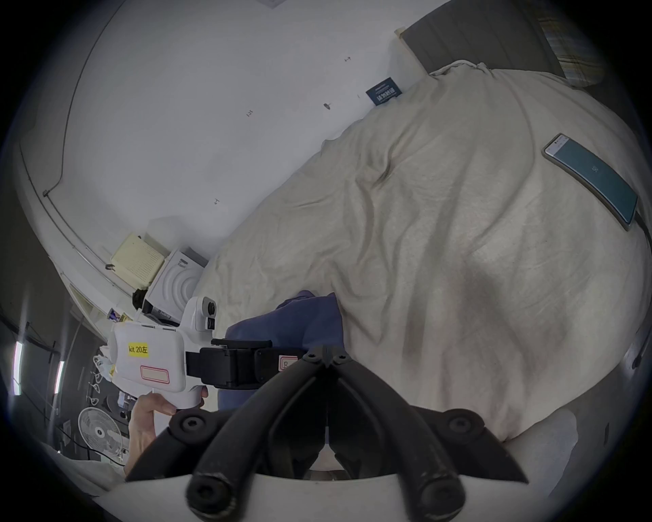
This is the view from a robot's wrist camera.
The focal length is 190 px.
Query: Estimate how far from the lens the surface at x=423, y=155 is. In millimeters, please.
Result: 283 mm
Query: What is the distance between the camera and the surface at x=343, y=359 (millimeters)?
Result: 85 mm
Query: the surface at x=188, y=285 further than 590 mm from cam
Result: Yes
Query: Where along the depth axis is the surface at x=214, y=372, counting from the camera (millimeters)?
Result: 128 mm
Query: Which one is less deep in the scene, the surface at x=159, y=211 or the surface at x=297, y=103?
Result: The surface at x=297, y=103
